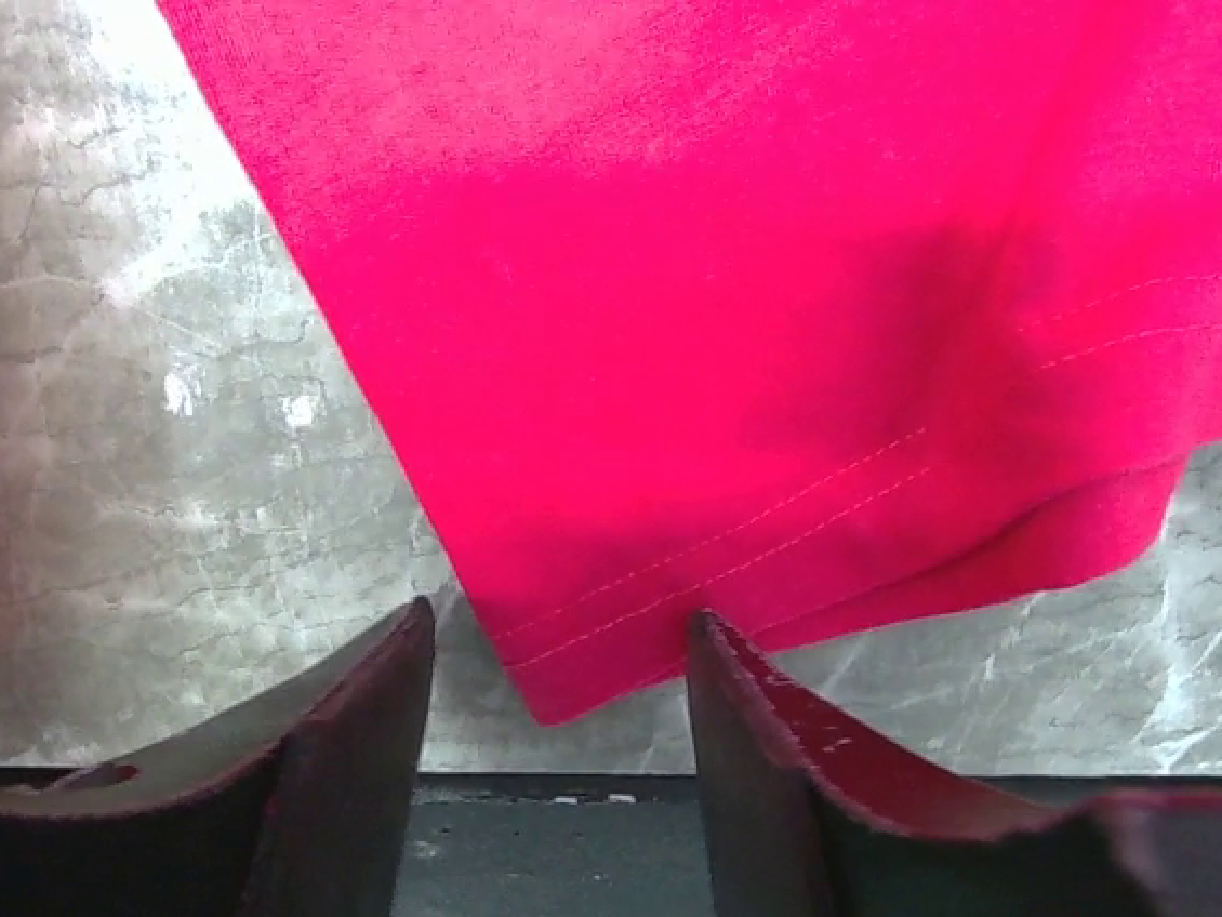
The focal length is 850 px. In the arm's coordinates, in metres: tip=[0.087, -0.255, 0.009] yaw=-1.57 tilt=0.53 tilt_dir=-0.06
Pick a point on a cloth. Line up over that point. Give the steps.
Cloth: pixel (799, 319)
Going straight down, the gripper lands at: (558, 621)
Error right in the picture ≈ 0.038 m
Error up in the picture ≈ 0.053 m
Picture right, in the arm's axes = (cos(yaw), sin(yaw)) = (cos(-1.57), sin(-1.57)) = (0.001, -1.000)
Picture up, in the arm's axes = (-sin(yaw), cos(yaw)) = (1.000, 0.001)
Move = error right × picture right + error up × picture up = 0.038 × (0.001, -1.000) + 0.053 × (1.000, 0.001) = (0.053, -0.038) m
Target = tip + move = (0.087, -0.255) + (0.053, -0.038) = (0.140, -0.293) m
Distance to move = √(0.053² + (-0.038)²) = 0.065 m
Already lined up (within 0.02 m)? 0.065 ≥ 0.02, so no
